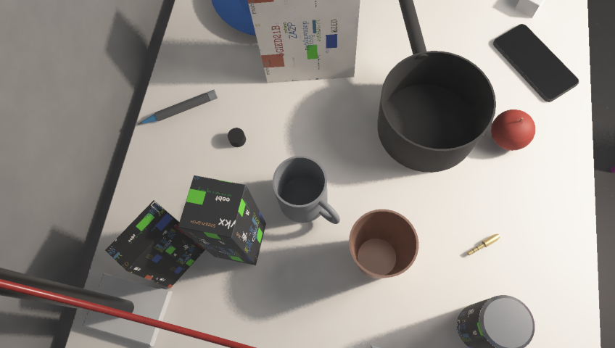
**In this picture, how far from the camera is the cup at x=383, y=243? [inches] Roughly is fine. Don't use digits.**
twenty-nine inches

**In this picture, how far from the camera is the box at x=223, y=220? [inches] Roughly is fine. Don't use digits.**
twenty-three inches

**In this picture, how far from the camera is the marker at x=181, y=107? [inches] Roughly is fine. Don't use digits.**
thirty-three inches

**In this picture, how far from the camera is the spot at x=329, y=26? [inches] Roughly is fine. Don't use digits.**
twenty-eight inches

